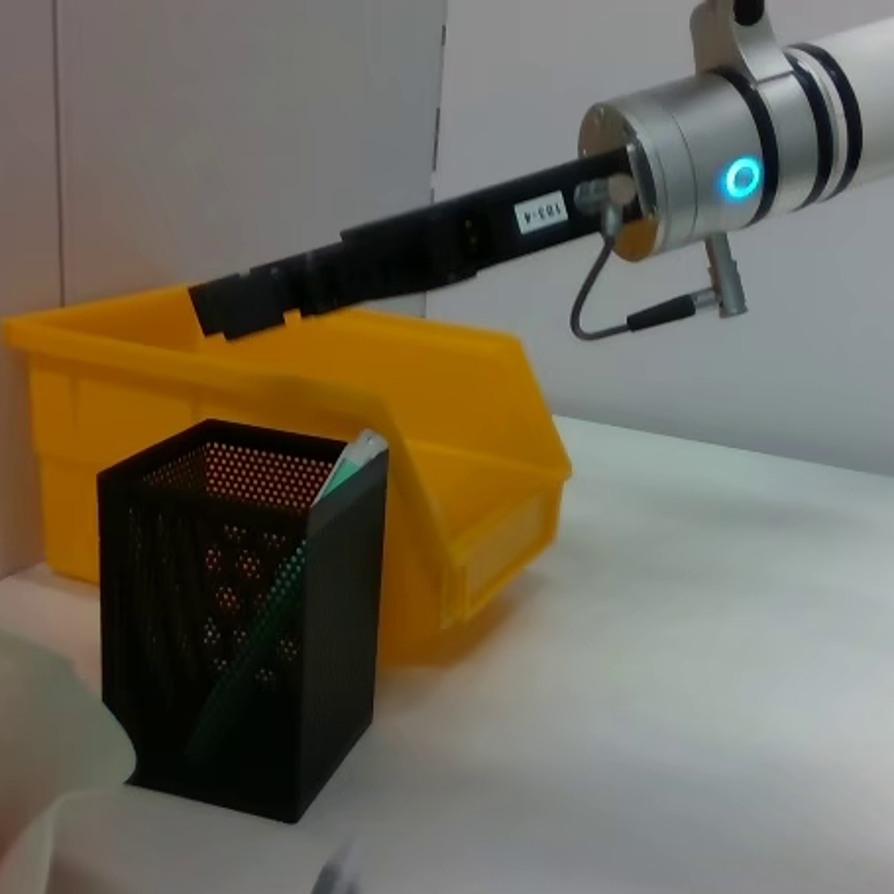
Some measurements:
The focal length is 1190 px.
**Question:** how wide would u say the pen holder is
Report lengths in m.
**Answer:** 0.095

